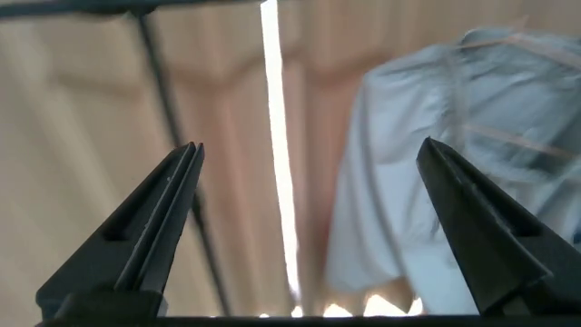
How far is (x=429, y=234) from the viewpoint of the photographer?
0.571 meters

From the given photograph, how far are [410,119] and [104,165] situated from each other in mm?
620

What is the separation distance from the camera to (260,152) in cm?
66.5

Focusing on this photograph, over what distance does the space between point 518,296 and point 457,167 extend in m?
0.055

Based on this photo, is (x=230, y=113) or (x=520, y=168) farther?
(x=230, y=113)

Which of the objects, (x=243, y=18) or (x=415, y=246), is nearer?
(x=243, y=18)

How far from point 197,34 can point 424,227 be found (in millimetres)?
558

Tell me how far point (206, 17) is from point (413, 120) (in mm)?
405

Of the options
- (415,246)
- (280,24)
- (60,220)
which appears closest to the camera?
(280,24)

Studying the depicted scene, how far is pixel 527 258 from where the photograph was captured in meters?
0.090

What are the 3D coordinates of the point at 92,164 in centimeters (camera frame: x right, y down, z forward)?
(-42.2, 0.2, 65.3)

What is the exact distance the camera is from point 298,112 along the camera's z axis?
0.579m

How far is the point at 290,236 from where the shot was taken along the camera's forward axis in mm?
815

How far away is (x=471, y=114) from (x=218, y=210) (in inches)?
23.45

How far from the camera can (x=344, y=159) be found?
66.2cm

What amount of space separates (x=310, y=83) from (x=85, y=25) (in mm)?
403

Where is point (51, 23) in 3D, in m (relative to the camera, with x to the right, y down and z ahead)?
(-0.390, -0.234, 0.500)

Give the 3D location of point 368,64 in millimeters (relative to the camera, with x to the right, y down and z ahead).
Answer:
(155, -189, 566)

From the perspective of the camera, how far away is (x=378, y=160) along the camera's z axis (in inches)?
22.37

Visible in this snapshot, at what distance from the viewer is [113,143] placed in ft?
2.082

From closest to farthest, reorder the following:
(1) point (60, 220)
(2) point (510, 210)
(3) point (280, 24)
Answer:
(2) point (510, 210), (3) point (280, 24), (1) point (60, 220)

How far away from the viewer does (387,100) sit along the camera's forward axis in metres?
0.513
